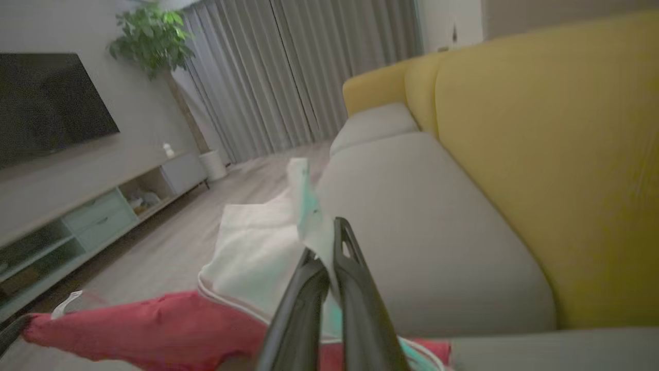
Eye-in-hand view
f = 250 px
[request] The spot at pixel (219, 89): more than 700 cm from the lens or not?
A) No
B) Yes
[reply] A
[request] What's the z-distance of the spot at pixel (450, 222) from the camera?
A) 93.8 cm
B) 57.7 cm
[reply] B
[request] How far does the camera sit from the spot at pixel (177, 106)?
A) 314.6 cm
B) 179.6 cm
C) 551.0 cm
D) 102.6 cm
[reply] A
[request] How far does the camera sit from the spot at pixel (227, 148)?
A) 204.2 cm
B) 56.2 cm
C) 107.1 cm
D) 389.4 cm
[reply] D
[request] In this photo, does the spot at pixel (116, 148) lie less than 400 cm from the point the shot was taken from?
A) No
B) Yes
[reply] B
